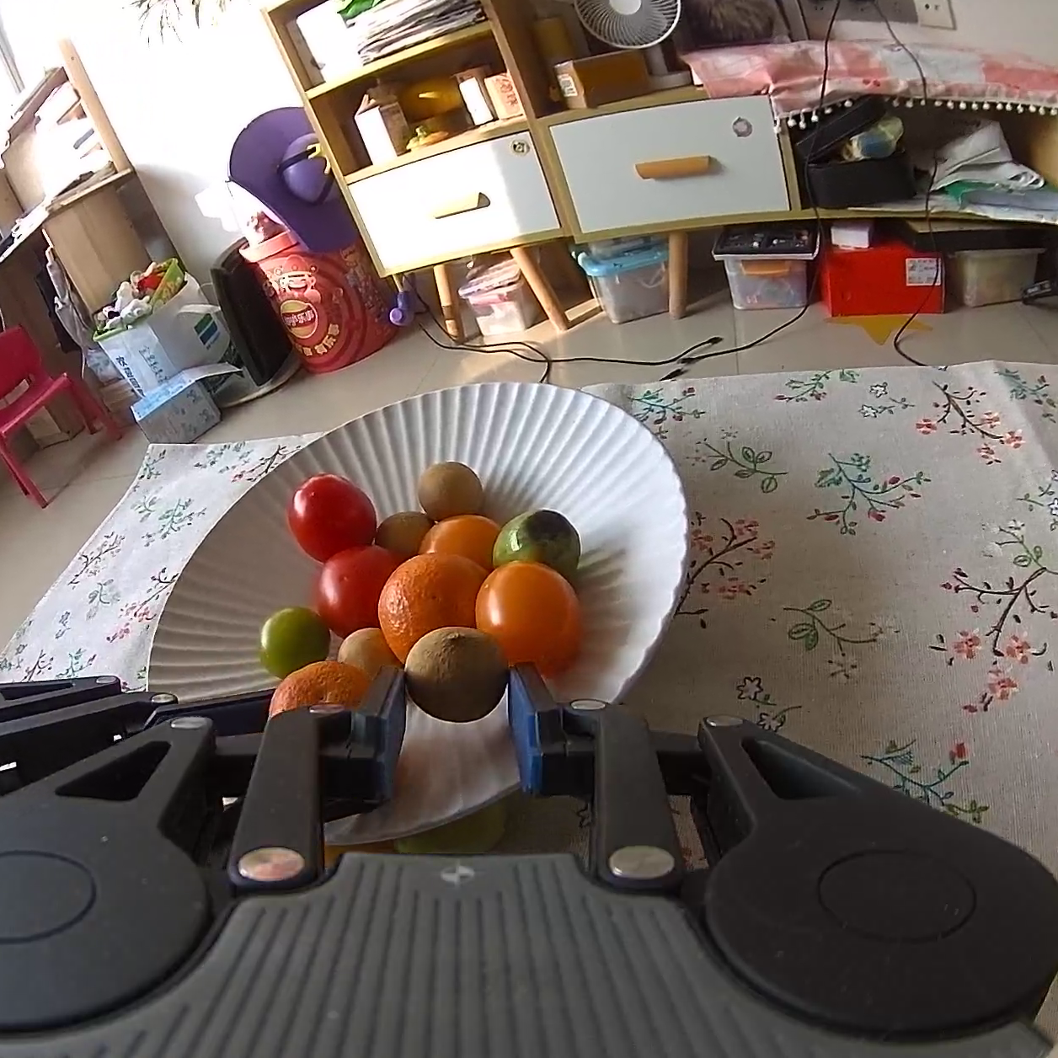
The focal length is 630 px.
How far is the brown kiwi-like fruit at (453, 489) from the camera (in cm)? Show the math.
Physical size: about 2.6 cm
Edge pixels: (417, 496), (481, 484)
Size in pixels = sqrt((481 - 417)^2 + (496 - 484)^2) = 65 px
Distance from the camera = focal length * physical size / size in pixels = 630 * 2.6 / 65 = 25.2 cm
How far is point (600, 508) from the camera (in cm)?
21.8
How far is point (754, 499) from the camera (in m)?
0.231
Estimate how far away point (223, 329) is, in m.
1.535
